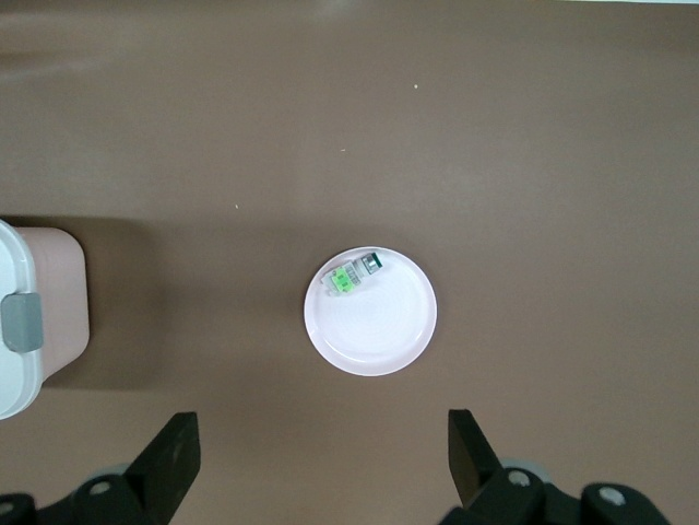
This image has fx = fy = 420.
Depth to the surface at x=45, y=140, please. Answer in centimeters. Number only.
58.9
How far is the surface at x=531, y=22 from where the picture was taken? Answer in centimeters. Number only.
54.9
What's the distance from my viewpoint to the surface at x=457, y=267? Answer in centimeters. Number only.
59.4
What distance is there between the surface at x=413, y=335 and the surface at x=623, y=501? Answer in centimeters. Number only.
51.1
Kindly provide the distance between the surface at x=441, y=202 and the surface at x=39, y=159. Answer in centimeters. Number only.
56.9
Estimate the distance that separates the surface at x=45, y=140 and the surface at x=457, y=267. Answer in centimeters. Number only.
60.6
